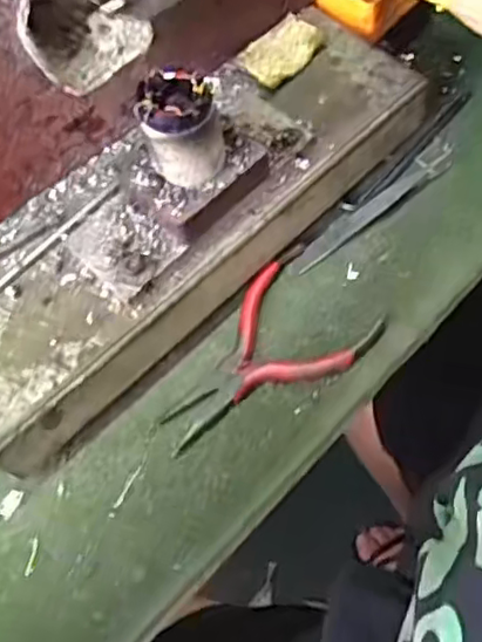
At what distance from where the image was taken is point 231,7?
379mm

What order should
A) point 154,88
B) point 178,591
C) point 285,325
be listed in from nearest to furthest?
point 154,88, point 178,591, point 285,325

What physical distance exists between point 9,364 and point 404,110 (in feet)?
0.800

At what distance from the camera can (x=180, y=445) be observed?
36.0 cm

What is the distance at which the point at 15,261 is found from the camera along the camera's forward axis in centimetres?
35.4

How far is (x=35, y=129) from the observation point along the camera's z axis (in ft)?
1.140

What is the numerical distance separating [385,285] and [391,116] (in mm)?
94

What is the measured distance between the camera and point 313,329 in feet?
1.248

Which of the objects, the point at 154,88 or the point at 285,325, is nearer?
the point at 154,88

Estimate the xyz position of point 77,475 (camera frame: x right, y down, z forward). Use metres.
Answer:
(-0.078, 0.073, 0.361)

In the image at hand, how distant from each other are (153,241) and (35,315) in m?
0.065

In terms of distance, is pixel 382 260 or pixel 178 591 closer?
pixel 178 591

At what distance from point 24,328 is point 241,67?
0.187 metres

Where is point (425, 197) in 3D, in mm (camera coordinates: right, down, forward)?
(109, -73, 403)

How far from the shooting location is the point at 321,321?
382 mm

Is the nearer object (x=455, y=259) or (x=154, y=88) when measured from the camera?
(x=154, y=88)

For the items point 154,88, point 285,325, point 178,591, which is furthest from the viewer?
point 285,325

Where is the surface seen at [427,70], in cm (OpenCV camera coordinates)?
(12.3, -16.5, 43.8)

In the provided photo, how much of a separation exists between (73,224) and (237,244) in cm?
8.4

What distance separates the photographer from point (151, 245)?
34.1cm

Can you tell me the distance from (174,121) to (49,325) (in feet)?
0.384

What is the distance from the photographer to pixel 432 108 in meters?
0.434

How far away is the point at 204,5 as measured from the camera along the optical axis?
36.2cm
